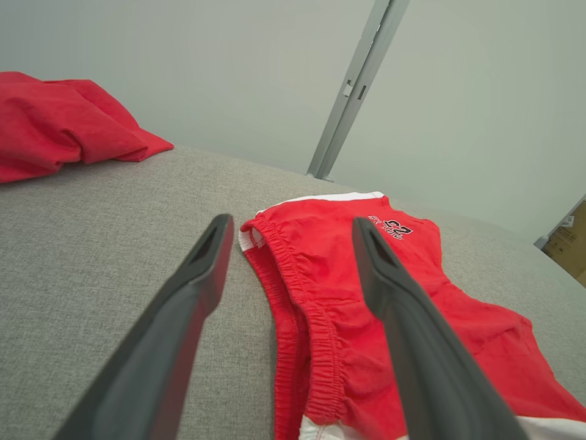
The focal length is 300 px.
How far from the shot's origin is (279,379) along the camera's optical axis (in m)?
0.189

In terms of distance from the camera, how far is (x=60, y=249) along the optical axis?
0.209 metres

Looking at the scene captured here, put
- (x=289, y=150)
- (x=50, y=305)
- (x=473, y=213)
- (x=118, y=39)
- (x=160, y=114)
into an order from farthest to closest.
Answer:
(x=473, y=213) > (x=289, y=150) > (x=160, y=114) > (x=118, y=39) > (x=50, y=305)

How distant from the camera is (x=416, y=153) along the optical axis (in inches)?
32.40

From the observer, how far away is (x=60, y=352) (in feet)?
0.530

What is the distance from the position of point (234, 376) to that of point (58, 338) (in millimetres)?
107

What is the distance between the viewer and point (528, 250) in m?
0.558

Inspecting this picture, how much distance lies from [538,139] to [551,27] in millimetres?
301

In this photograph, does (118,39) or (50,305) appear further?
(118,39)

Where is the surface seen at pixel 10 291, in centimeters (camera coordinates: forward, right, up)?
(17.5, -17.8, -4.5)

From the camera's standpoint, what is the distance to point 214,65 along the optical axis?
0.584 metres

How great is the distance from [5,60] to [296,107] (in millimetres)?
572

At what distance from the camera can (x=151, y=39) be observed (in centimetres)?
53.1

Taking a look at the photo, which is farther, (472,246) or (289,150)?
(289,150)

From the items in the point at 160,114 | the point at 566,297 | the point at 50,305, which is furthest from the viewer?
the point at 160,114

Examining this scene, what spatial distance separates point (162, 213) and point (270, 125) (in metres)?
0.470

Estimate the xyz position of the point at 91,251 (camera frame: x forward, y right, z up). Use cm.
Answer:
(21.6, -15.2, -2.4)

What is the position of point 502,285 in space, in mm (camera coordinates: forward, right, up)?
(393, 274, -85)

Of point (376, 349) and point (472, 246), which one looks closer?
point (376, 349)

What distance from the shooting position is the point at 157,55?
0.550 meters

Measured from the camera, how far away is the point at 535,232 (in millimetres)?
1089

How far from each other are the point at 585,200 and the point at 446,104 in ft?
2.420
